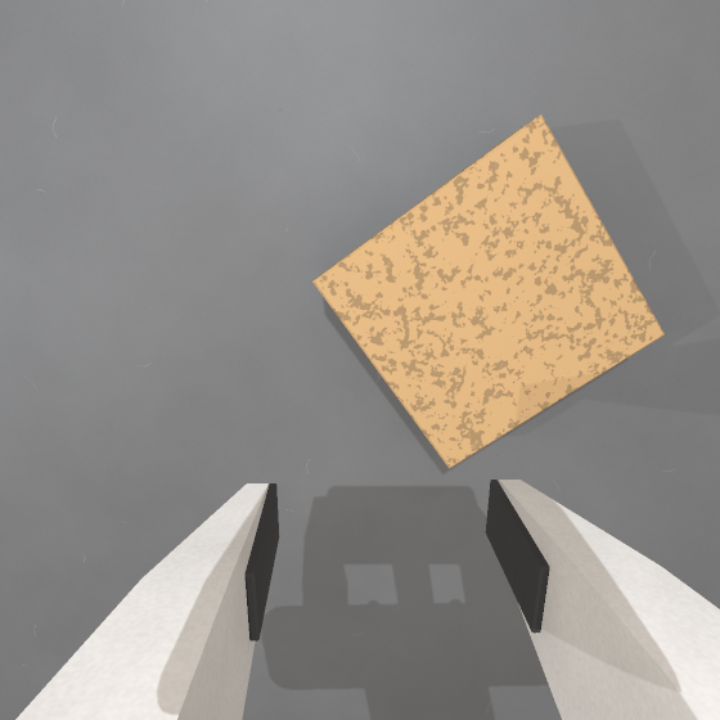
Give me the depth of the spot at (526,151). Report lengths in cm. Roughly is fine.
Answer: Roughly 15 cm.
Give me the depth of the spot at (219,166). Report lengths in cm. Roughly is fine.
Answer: Roughly 18 cm.
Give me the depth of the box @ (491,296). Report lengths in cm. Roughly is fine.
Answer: Roughly 16 cm.
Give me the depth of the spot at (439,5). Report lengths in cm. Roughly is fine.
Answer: Roughly 16 cm.
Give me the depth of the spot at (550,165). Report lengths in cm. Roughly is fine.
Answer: Roughly 15 cm.
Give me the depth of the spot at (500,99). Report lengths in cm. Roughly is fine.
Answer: Roughly 17 cm.
